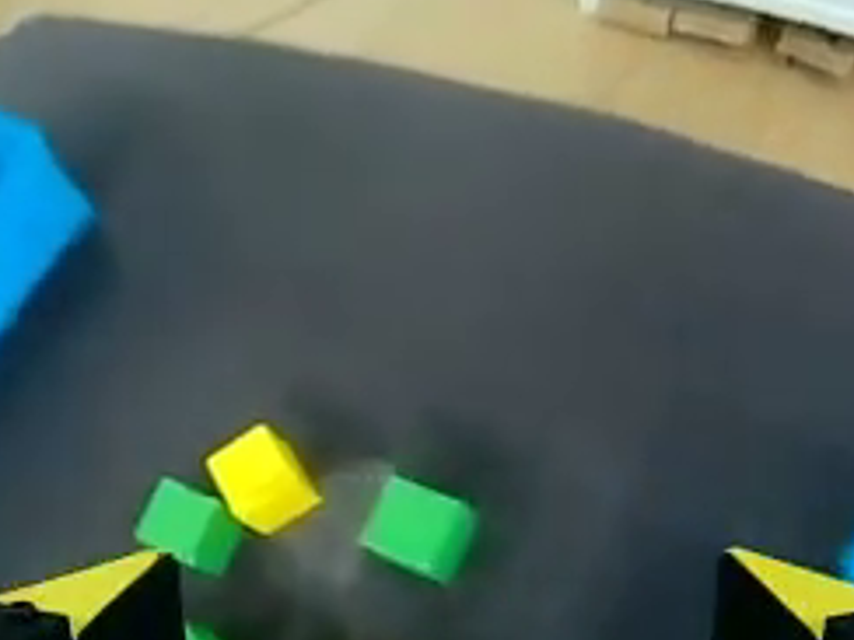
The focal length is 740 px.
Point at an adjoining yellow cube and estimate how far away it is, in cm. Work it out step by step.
Pixel: (260, 477)
Edge pixels: (234, 438), (286, 521)
Apparent size = √((286 - 234)² + (521 - 438)²) = 98 px
Real size ≈ 4.1 cm
Depth = focal length × real size / apparent size = 740 × 4.1 / 98 = 31.0 cm
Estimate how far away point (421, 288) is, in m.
0.356
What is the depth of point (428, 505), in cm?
26.6
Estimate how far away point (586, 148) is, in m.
0.387
